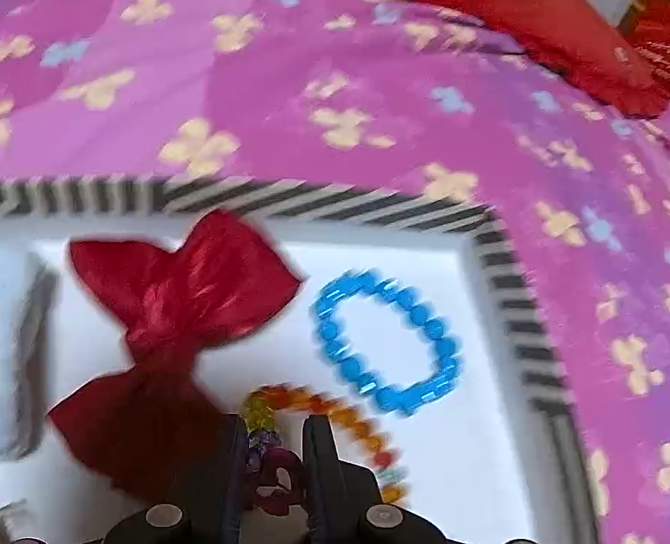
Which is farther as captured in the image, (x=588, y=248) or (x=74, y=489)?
(x=588, y=248)

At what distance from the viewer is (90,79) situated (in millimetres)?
223

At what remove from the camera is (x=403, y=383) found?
0.591 ft

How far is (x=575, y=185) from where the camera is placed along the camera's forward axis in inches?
13.02

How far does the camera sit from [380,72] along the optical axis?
1.074ft

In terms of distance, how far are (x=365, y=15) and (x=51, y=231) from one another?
13.86 inches

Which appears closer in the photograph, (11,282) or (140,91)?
(11,282)

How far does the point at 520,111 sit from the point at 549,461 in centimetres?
32.5

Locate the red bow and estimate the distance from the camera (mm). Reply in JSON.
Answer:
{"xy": [177, 325], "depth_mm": 146}

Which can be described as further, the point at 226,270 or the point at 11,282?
the point at 226,270

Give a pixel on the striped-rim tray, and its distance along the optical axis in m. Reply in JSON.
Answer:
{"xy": [292, 192], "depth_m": 0.179}

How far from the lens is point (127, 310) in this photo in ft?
0.464

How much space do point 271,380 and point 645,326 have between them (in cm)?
25.9

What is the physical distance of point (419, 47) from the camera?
0.359 meters

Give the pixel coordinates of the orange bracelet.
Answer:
(352, 418)

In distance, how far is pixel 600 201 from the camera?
0.332 m

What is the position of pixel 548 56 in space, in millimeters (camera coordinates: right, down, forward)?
(279, -278, 495)

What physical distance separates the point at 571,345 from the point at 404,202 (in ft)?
0.413

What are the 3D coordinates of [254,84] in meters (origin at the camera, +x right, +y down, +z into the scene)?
(-0.047, -0.117, 0.264)

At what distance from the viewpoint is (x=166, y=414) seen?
0.428 ft

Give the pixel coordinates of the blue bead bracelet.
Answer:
(385, 344)
